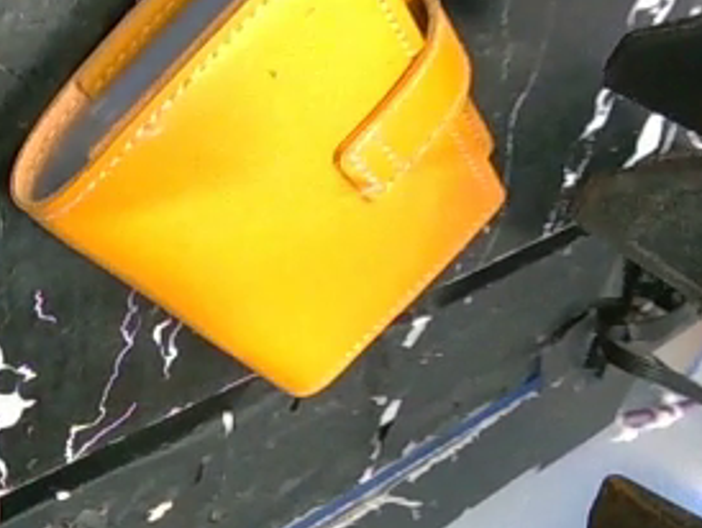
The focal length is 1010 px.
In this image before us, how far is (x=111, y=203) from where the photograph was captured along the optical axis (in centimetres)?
16.8

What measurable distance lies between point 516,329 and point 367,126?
0.587 feet

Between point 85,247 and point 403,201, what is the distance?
0.245ft

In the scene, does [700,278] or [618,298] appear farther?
[618,298]

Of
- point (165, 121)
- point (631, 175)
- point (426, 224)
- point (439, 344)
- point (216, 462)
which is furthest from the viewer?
point (439, 344)

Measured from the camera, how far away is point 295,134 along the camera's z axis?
0.612 feet

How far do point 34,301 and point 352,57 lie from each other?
74 millimetres

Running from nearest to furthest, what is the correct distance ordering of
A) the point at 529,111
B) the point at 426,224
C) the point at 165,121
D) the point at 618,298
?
the point at 165,121
the point at 426,224
the point at 529,111
the point at 618,298

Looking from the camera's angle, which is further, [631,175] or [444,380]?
[444,380]

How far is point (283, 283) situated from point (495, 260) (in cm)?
12.0

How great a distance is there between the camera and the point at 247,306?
0.21 metres

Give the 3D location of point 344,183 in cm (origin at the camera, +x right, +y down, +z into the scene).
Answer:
(-0.1, -1.6, 20.3)

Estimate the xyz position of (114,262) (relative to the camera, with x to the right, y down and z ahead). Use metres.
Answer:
(-0.042, 0.000, 0.179)

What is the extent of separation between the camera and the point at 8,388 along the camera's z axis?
0.19m

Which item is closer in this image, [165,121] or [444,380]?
[165,121]

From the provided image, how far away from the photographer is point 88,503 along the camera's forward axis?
23.4cm

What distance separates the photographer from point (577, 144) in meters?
0.32

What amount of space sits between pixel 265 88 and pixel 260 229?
0.03 m

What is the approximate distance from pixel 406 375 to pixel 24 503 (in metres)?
0.13

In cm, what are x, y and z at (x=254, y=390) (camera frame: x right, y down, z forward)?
(-2.5, 3.3, 26.1)

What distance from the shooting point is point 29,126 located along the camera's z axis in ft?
0.56

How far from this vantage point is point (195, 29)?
0.554 feet

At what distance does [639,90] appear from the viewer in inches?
10.22
